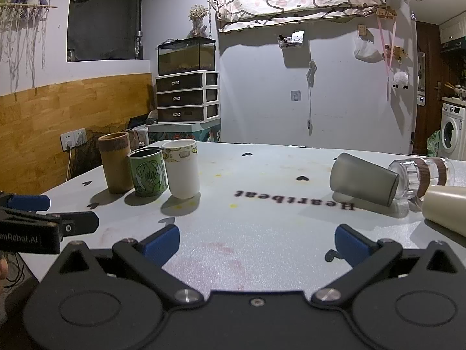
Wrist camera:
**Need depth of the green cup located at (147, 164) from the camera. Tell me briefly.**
Roughly 420 millimetres.

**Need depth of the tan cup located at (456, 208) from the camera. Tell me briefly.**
Roughly 251 millimetres.

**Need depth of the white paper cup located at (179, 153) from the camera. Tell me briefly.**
Roughly 387 millimetres.

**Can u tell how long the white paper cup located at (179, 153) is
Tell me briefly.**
Approximately 111 millimetres.

